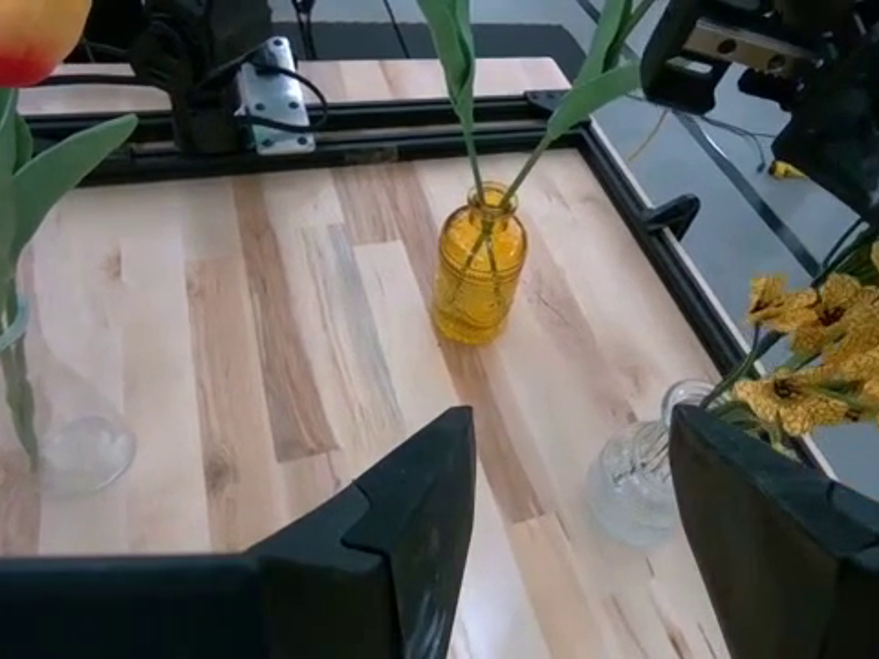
Query: How much further along its pointing direction must the tool tip go to reach the level of the amber vase at [484, 235] (cm)? A rough figure will do.
Result: About 32 centimeters
Query: Per the end effector's camera, does it need to go up or down to point at the red tulip?
Result: Up
Query: distance left right from fingers to the red tulip (cm)? A rough figure will do.
Result: 14 centimeters to the left
Query: Left or right of the gripper: the amber vase at [484, 235]?
Result: Left
Query: What is the projected distance from the fingertips to the red tulip along the approach direction (cm)? A rough figure will do.
Result: About 7 centimeters
